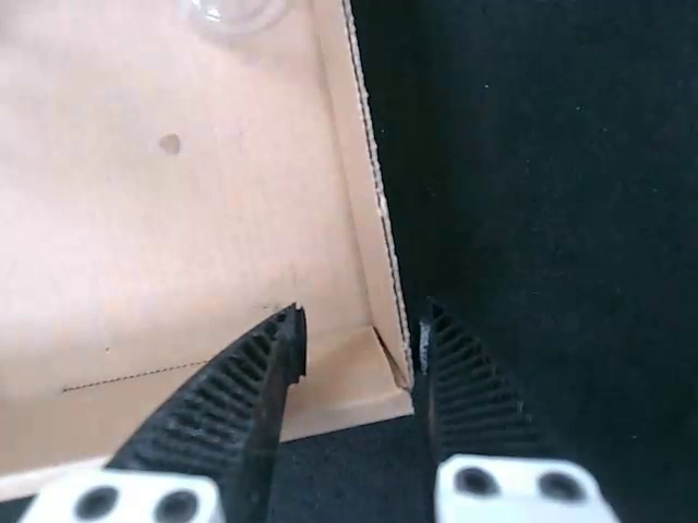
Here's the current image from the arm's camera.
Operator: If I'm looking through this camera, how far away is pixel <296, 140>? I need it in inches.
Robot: Roughly 6.4 inches from the viewpoint.
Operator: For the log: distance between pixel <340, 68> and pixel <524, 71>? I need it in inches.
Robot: The distance is about 2.3 inches.
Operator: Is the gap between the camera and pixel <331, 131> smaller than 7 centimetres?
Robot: no
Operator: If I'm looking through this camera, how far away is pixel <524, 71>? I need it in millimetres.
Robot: It's about 154 millimetres away.
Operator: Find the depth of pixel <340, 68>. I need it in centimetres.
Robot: Close to 13.9 centimetres.
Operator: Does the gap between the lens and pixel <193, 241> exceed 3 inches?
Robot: yes
